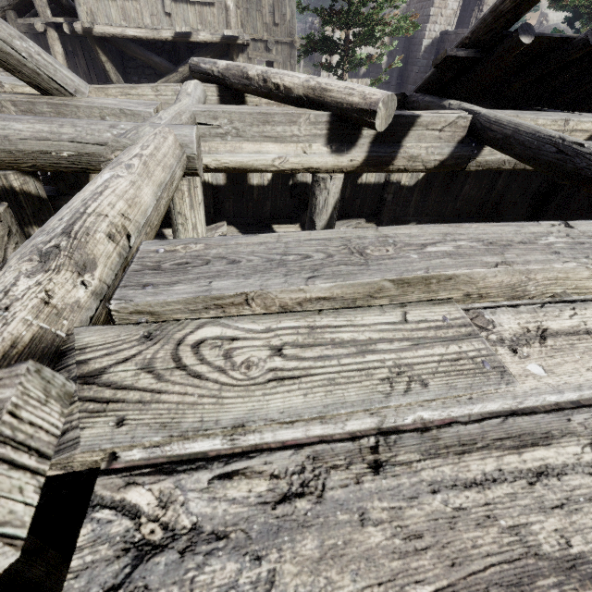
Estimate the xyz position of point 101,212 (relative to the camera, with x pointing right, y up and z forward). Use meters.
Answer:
(-0.87, 0.37, 1.32)

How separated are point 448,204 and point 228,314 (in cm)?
917

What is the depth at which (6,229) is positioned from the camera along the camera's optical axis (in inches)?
127

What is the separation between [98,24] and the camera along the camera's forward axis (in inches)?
371

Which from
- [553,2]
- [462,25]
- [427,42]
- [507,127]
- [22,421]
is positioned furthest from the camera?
[462,25]

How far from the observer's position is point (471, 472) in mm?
683

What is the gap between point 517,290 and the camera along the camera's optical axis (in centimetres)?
123

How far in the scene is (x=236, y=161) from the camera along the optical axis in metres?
4.36

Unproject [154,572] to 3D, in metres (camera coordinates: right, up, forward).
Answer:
(-0.25, -0.49, 0.52)

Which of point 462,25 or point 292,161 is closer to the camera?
point 292,161

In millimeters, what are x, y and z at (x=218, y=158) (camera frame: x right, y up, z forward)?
(-1119, 1990, 4289)

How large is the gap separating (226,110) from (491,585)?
15.7 feet

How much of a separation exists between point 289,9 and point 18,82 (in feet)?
34.8

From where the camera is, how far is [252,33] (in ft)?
38.3

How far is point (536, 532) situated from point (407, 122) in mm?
5089

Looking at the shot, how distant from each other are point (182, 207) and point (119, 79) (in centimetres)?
1074

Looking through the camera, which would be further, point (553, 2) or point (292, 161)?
point (553, 2)

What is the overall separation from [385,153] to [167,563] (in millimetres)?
5208

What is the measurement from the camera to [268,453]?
69 cm

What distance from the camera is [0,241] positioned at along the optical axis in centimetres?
318

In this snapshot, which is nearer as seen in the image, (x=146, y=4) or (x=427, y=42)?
(x=146, y=4)

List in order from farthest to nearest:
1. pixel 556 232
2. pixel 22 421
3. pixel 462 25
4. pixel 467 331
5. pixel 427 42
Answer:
pixel 462 25, pixel 427 42, pixel 556 232, pixel 467 331, pixel 22 421

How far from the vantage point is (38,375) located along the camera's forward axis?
47 centimetres
